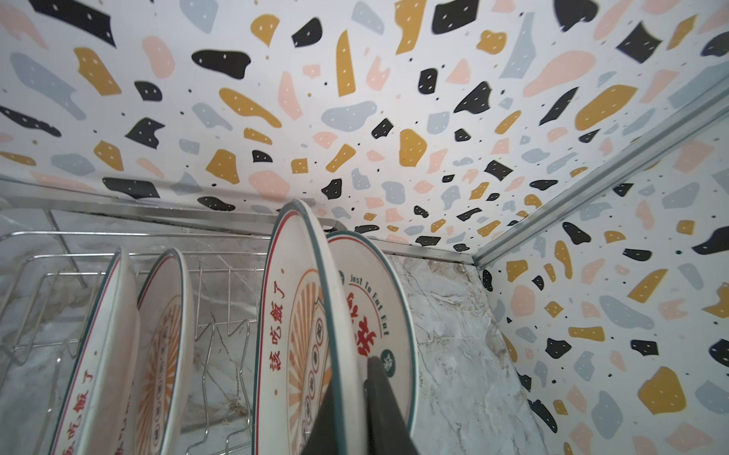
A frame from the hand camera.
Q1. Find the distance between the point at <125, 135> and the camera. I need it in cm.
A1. Somewhere near 28.7 centimetres.

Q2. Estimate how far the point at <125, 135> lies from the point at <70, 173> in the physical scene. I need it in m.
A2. Close to 0.102 metres.

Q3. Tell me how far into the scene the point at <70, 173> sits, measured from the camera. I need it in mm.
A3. The depth is 313 millimetres.

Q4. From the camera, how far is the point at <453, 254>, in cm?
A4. About 58.8 centimetres.

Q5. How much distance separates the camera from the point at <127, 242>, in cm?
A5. 31.0 centimetres from the camera.

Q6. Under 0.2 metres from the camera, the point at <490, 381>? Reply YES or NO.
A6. NO

